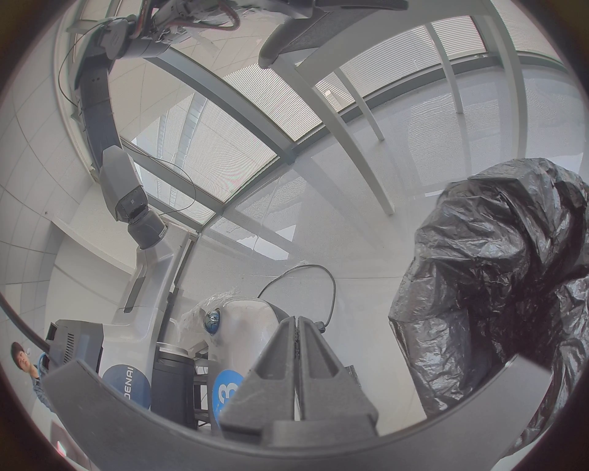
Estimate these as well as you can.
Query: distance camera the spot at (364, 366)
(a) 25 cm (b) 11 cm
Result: (a) 25 cm
